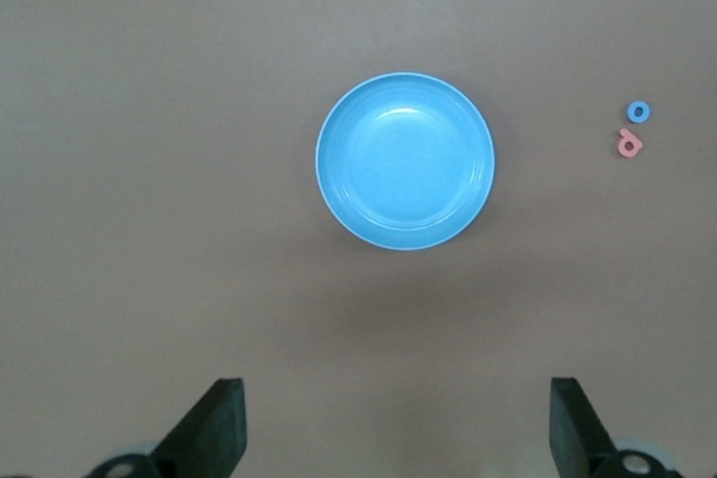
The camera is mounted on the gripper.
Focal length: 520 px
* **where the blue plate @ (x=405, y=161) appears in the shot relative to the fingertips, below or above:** above
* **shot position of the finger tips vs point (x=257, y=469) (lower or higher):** higher
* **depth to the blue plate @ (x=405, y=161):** 590mm
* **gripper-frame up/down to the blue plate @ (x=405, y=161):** 61mm up
